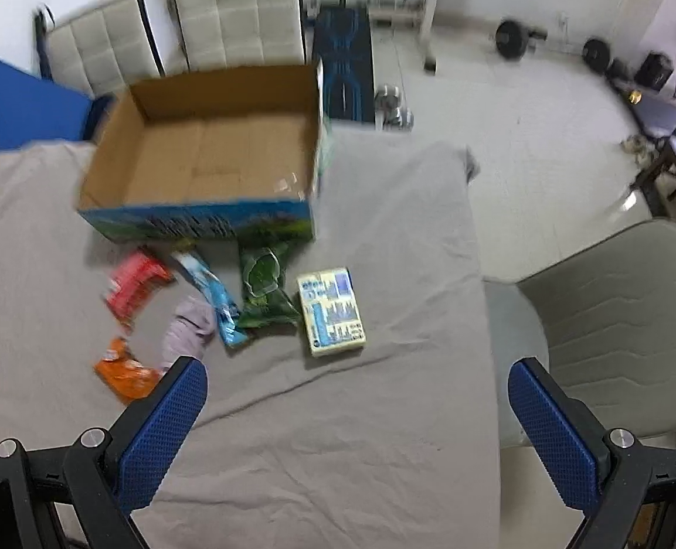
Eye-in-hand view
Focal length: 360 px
depth from camera for pixel column 58, row 178
In mm, please. Just the number.

537

depth from camera for pixel column 265, row 155
In mm, please. Just the number.

547

depth from camera for pixel column 604, row 326
In mm, please. Just the number.

556

depth from camera for pixel column 267, row 488
In mm, please. Just the number.

376

depth from camera for pixel column 418, row 119
In mm, please. Just the number.

1543

depth from camera for pixel column 125, row 176
In mm, please. Just the number.

502

If I'm looking through this camera, how far away is pixel column 234, row 37? In mm, please. Just the number.

938

From pixel column 125, row 176, how far is pixel column 58, row 178? In mm, please. Just the number.

209

